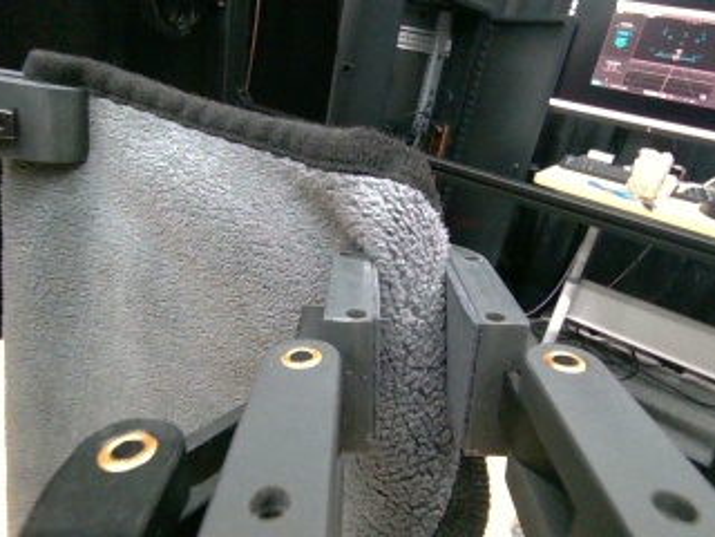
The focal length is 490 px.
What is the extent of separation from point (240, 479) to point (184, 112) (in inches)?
4.91

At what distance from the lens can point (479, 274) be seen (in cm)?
9.4

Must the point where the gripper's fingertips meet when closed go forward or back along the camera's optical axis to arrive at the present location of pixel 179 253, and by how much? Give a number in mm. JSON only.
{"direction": "forward", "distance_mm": 27}

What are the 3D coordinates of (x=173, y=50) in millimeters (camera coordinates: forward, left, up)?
(1227, 465, 550)

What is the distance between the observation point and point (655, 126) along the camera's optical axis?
132.3 cm

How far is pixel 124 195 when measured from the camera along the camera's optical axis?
157mm

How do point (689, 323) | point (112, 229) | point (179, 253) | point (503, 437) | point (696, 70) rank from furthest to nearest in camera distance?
point (689, 323) → point (696, 70) → point (112, 229) → point (179, 253) → point (503, 437)

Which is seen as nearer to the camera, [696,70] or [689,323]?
[696,70]

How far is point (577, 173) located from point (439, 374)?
1281mm

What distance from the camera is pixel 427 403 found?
0.297 ft

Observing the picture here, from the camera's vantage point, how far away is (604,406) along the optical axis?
60 millimetres

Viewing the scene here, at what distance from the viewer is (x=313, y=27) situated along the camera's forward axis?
1.525m

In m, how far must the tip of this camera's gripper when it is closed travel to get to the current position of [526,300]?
2.014

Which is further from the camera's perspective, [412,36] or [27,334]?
[412,36]

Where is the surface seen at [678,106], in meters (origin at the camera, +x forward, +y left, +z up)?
(1.286, -0.866, 0.438)

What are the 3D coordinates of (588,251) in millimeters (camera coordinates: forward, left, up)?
(1462, -704, 51)

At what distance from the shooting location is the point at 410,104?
1926 mm

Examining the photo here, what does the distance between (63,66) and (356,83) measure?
134.8cm

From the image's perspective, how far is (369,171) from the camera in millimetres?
98

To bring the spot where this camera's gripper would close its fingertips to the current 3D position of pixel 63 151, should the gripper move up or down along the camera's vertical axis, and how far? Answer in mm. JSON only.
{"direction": "up", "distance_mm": 44}

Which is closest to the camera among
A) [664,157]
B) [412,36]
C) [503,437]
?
[503,437]

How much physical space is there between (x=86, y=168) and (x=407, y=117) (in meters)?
1.892

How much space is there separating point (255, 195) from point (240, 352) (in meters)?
0.040

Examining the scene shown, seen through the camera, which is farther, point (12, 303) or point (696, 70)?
point (696, 70)

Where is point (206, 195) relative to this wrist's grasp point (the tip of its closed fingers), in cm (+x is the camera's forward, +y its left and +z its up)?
(2.0, 5.2, 2.6)

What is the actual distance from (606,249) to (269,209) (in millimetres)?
1823

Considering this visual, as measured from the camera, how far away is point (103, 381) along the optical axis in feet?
0.552
